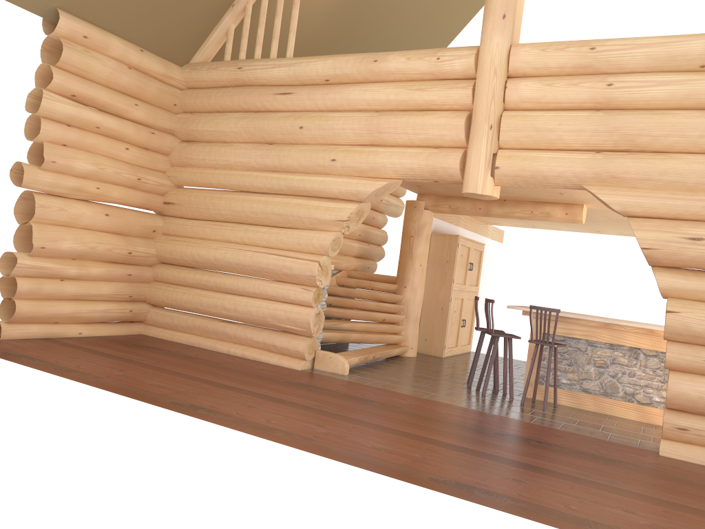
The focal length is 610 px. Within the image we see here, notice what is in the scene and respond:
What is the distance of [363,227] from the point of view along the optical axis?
12.2m

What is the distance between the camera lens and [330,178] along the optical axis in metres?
8.53

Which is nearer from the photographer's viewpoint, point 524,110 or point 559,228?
point 524,110

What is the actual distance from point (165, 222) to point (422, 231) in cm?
459

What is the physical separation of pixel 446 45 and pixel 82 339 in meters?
10.3

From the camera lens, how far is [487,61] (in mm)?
7431

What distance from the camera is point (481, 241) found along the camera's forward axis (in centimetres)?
1530

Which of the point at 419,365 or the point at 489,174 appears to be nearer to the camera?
the point at 489,174

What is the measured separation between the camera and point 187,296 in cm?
954

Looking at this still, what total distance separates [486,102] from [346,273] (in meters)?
5.33

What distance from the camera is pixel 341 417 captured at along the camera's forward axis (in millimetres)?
6154

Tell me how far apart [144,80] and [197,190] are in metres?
1.82

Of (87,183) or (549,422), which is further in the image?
(87,183)

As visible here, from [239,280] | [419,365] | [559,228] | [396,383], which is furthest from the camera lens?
[559,228]

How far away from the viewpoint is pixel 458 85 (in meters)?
7.76

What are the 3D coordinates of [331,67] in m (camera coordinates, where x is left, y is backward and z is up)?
(0.30, -8.64, 2.78)

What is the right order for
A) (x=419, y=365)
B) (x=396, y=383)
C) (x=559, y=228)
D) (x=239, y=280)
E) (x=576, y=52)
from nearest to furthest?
(x=576, y=52), (x=396, y=383), (x=239, y=280), (x=419, y=365), (x=559, y=228)

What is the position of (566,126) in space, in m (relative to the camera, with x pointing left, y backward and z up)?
(-2.47, -7.03, 1.59)

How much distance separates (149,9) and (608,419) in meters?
8.49

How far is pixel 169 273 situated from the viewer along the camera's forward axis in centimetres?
977

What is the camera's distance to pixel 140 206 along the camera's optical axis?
381 inches

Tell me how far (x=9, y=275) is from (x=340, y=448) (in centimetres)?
551

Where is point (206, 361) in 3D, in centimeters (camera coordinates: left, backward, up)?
(196, -818, -131)
